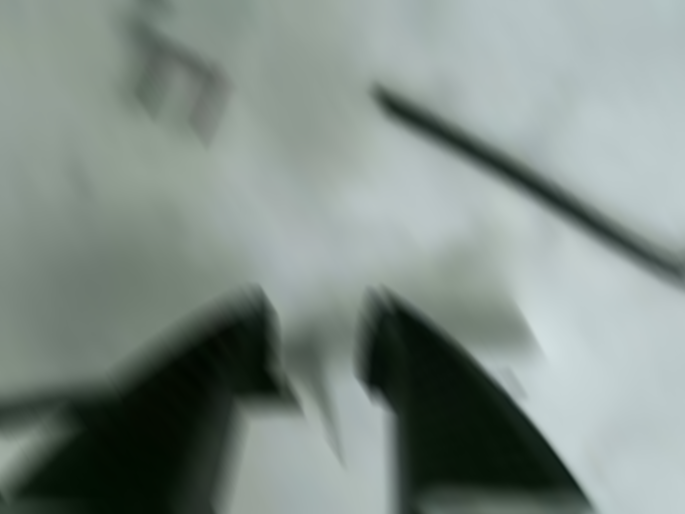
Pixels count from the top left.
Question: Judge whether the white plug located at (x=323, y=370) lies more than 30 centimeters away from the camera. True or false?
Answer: false

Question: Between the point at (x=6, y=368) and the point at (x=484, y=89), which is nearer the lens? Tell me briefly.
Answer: The point at (x=484, y=89) is closer.

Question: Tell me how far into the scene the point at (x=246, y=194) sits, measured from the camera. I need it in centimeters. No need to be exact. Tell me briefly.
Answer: About 15 centimeters.

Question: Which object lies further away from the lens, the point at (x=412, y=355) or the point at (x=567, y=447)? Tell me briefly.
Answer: The point at (x=567, y=447) is further away.

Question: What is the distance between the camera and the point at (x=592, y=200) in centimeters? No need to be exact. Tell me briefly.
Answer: The point at (x=592, y=200) sits about 15 centimeters away.

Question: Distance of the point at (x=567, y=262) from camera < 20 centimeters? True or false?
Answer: true

